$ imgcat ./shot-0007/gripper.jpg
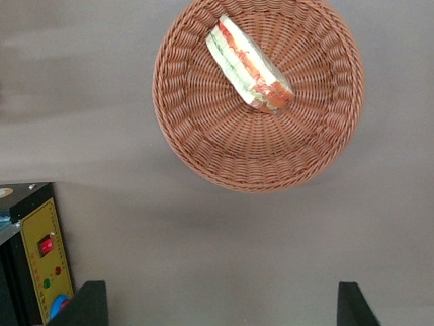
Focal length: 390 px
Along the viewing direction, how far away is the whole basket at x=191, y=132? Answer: 59.9 cm
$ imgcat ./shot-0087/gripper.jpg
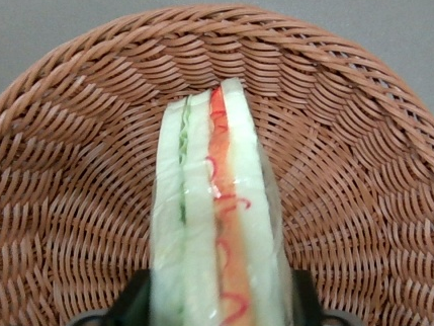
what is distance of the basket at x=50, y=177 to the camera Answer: 24.9 cm
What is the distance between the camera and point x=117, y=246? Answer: 25.4 cm
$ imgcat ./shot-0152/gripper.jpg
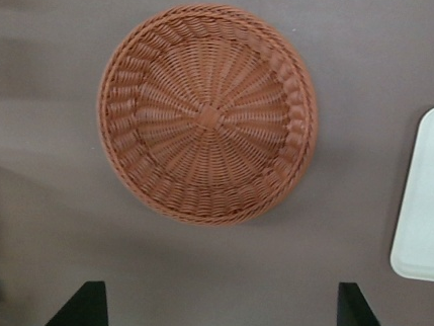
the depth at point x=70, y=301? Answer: 13.4 cm
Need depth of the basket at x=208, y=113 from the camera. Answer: 55.7 cm
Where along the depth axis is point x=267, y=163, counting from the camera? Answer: 55.9 cm
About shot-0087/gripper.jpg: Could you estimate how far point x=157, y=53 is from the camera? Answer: 21.0 cm
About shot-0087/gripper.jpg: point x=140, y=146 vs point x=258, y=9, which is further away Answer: point x=140, y=146
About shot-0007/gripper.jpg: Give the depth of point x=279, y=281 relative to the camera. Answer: 67.9 cm
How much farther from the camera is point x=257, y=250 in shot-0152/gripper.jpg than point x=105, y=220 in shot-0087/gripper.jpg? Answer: 35.8 cm
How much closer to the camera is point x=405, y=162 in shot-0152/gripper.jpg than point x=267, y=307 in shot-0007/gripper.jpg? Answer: 15.3 cm
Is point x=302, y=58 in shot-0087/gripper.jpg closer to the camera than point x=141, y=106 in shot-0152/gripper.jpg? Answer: yes
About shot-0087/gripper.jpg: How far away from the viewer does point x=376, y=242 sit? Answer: 23.7 cm
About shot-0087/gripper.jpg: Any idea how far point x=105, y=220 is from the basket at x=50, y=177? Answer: 4.2 cm
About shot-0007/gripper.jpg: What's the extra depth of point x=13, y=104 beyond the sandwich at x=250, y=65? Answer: 16.1 cm
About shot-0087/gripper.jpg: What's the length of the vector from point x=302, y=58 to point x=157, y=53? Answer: 7.6 cm
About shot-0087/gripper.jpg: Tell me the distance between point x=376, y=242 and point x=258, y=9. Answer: 15.5 cm
